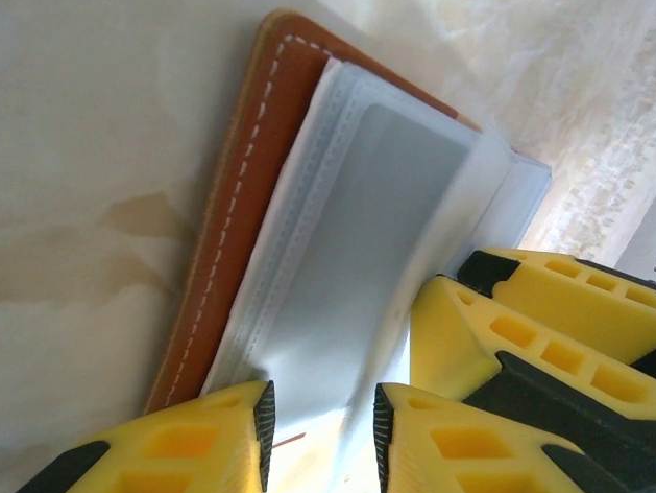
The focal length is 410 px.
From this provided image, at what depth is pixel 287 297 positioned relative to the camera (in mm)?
84

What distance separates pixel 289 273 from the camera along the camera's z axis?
8.1 cm

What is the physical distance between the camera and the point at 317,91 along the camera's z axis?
0.217ft

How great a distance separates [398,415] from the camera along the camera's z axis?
0.073 metres

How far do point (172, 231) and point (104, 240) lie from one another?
0.010 m

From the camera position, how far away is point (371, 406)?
158 mm

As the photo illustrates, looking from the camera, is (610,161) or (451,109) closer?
(451,109)

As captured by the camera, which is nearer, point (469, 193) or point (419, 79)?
point (419, 79)

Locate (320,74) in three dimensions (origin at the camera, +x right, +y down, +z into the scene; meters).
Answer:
(-0.001, -0.028, 0.066)

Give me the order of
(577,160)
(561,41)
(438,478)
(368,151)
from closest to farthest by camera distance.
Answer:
1. (438,478)
2. (368,151)
3. (561,41)
4. (577,160)

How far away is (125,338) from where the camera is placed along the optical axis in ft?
0.231

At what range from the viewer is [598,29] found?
148 mm

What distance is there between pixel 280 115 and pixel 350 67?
0.015m

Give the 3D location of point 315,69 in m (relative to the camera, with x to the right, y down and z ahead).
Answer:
(-0.002, -0.028, 0.065)

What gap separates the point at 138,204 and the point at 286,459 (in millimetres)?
108

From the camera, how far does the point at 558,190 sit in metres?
0.207

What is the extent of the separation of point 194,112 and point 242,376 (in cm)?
5.5

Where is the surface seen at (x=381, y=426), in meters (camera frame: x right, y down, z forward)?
(0.011, 0.039, 0.088)

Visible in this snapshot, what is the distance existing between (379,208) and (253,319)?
0.119 feet

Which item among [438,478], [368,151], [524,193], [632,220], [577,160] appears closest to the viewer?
[438,478]

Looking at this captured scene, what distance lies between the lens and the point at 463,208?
4.91 inches

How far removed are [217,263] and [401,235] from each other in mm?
50

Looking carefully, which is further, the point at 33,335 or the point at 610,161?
the point at 610,161
